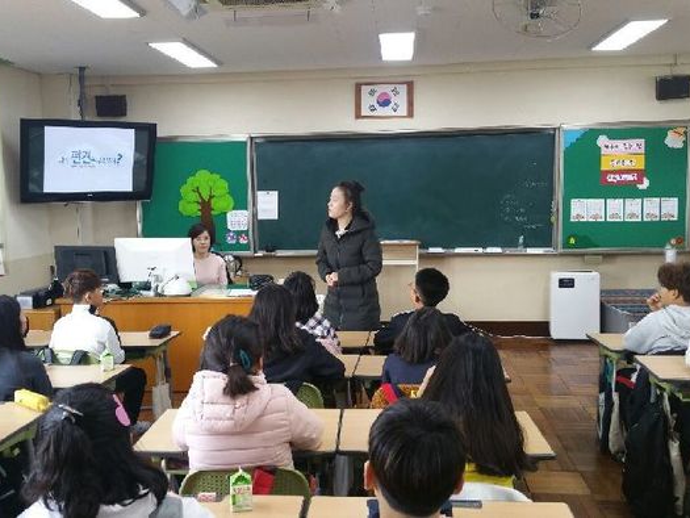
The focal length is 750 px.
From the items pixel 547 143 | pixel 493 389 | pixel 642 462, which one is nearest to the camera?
pixel 493 389

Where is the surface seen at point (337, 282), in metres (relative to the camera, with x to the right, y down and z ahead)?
(-0.05, 0.15, 4.91)

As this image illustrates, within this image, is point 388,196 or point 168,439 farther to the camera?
point 388,196

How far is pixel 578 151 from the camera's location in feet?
24.6

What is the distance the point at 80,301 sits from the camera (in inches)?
169

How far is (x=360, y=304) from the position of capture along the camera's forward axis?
16.2 ft

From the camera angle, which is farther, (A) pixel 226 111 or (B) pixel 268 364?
(A) pixel 226 111

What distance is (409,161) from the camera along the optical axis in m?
7.64

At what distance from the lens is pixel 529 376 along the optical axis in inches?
252

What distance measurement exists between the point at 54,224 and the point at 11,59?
181cm

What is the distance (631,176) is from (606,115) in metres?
0.65

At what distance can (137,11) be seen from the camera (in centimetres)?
479

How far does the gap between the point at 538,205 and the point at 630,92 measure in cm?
138

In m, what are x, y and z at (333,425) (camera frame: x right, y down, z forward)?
(-0.05, 0.63, 2.84)

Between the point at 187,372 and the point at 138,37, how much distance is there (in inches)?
102

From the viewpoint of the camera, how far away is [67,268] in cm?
579

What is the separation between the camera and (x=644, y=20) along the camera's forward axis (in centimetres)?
561

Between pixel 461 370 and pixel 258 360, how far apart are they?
27.1 inches

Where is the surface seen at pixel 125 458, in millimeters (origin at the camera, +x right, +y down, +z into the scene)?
(-495, 450, 1670)

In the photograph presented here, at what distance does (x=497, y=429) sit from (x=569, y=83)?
19.8 ft

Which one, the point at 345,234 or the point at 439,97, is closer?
the point at 345,234

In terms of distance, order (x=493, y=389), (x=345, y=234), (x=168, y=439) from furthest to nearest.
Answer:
(x=345, y=234), (x=168, y=439), (x=493, y=389)

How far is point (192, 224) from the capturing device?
25.3 ft
